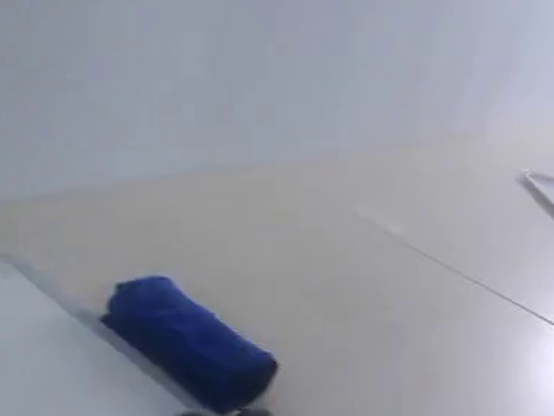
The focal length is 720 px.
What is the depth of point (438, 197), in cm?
105.9
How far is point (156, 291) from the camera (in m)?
0.620
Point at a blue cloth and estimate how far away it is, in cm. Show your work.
Position in the image: (178, 334)
Edge pixels: (165, 371), (209, 312)
Apparent size = √((209 - 165)² + (371 - 312)²) = 74 px
True size ≈ 6.2 cm
Depth = focal length × true size / apparent size = 720 × 6.2 / 74 = 60.3 cm
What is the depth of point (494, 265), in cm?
88.4
